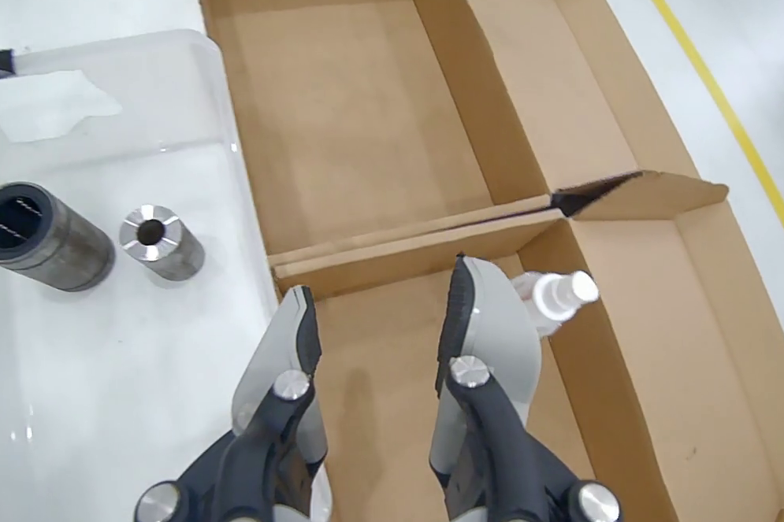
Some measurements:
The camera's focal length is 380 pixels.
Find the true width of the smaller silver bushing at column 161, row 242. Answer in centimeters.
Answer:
3.6 centimeters
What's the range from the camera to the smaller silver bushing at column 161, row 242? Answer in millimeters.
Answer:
237 millimeters
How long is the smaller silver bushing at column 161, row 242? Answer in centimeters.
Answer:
5.8 centimeters
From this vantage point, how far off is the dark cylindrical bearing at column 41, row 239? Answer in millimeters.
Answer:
205 millimeters
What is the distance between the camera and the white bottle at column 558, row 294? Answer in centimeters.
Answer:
19.1 centimeters
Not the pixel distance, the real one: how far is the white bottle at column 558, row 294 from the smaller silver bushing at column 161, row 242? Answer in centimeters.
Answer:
24.1 centimeters
